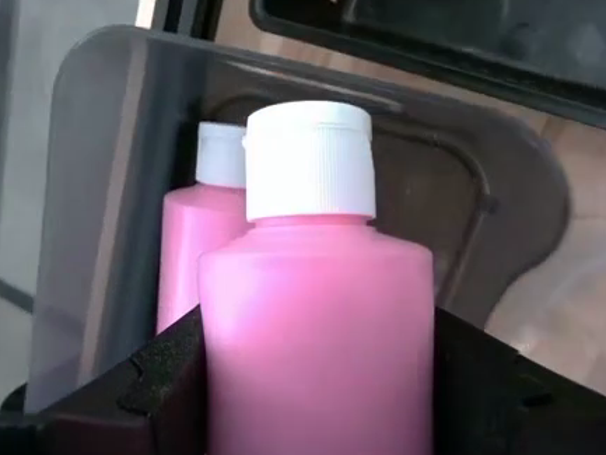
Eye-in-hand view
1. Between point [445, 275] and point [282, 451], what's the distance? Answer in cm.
About 12.4 centimeters
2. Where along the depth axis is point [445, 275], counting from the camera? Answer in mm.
About 184 millimeters
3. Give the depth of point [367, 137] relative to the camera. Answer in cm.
About 9.4 centimeters
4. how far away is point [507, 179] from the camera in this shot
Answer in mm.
About 170 millimeters
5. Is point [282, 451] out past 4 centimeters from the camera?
Yes
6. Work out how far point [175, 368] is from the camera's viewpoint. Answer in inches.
About 2.7 inches
